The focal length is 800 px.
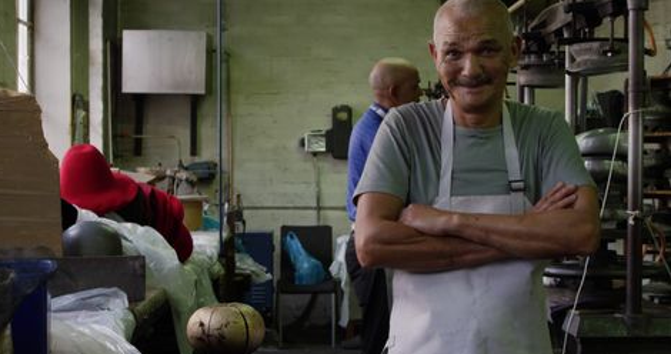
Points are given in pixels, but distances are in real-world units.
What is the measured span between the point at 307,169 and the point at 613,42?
5183 mm

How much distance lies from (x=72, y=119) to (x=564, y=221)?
229 inches

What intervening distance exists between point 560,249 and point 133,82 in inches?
246

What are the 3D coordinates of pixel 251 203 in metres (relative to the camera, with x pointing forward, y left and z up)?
(7.79, 0.81, -0.26)

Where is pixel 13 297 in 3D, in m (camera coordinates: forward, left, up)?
(1.42, 0.57, -0.21)

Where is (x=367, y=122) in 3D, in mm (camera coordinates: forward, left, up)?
(3058, -123, 209)

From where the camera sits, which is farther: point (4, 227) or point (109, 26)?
point (109, 26)

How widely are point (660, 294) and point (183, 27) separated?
491 cm

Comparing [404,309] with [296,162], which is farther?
[296,162]

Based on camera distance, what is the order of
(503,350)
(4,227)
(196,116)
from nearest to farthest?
(503,350) → (4,227) → (196,116)

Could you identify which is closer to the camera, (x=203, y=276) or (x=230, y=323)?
(x=230, y=323)

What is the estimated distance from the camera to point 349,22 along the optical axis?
783 centimetres

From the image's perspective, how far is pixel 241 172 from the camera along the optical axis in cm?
782

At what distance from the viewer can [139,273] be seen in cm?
270

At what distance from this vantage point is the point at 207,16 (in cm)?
781

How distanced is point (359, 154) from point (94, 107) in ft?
15.6

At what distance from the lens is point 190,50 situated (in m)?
7.33

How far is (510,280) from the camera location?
153 centimetres

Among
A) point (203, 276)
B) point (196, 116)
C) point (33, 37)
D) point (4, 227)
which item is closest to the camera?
point (4, 227)

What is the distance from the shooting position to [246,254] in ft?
21.6

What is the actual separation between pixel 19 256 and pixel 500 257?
3.63ft

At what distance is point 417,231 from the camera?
5.09 ft

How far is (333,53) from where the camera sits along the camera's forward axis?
782 centimetres
